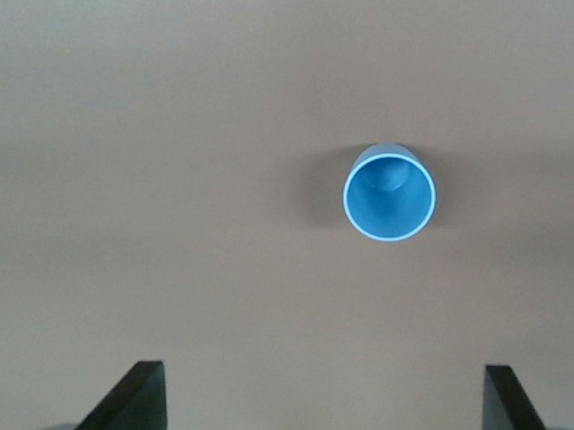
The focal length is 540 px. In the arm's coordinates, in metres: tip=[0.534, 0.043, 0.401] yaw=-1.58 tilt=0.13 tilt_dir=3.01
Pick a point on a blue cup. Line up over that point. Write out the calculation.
Blue cup: pixel (387, 191)
Where the gripper would land: (354, 163)
Offset right in the picture ≈ 0.031 m
Offset up in the picture ≈ -0.050 m
Picture right, in the arm's axes = (cos(yaw), sin(yaw)) = (cos(-1.58), sin(-1.58)) = (-0.009, -1.000)
Picture up, in the arm's axes = (-sin(yaw), cos(yaw)) = (1.000, -0.009)
Move = offset right × picture right + offset up × picture up = 0.031 × (-0.009, -1.000) + (-0.050) × (1.000, -0.009) = (-0.050, -0.031) m
Goal = tip + move = (0.534, 0.043) + (-0.050, -0.031) = (0.484, 0.012) m
Distance to move = √((-0.050)² + (-0.031)²) = 0.059 m
Already lined up (within 0.02 m)? 0.059 ≥ 0.02, so no
